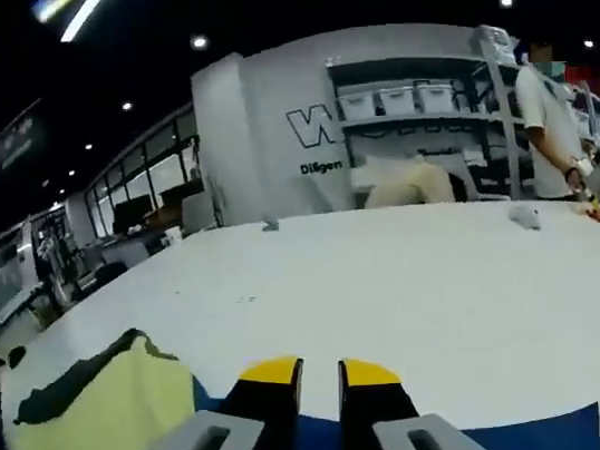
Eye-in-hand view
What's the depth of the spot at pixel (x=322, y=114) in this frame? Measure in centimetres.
Approx. 238 cm
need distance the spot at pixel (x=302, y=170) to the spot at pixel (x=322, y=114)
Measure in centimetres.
Approx. 69 cm
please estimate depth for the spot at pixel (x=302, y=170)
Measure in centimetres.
Approx. 261 cm
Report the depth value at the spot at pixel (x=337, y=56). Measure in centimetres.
Approx. 214 cm
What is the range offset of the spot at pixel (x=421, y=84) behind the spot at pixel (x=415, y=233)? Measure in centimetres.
Approx. 144 cm
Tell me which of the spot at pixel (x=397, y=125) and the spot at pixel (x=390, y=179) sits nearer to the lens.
The spot at pixel (x=390, y=179)
